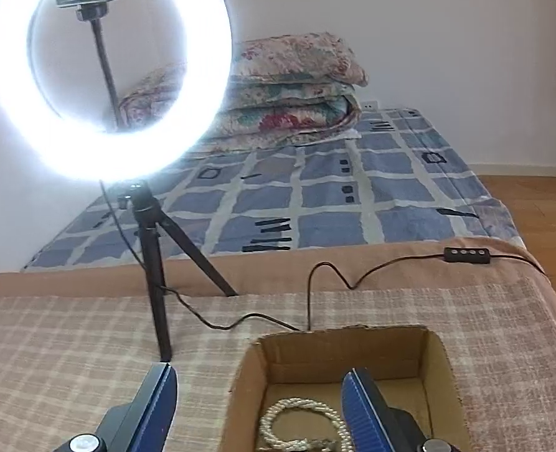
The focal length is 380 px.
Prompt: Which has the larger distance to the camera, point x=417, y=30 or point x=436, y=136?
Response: Point x=417, y=30

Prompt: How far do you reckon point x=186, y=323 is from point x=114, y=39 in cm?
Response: Approx. 113.4 centimeters

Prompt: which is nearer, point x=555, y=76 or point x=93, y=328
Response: Point x=93, y=328

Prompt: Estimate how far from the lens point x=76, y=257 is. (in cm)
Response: Approx. 70.4 centimeters

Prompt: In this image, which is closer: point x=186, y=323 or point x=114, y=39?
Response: Point x=186, y=323

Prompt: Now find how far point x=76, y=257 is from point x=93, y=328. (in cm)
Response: Approx. 29.0 centimeters

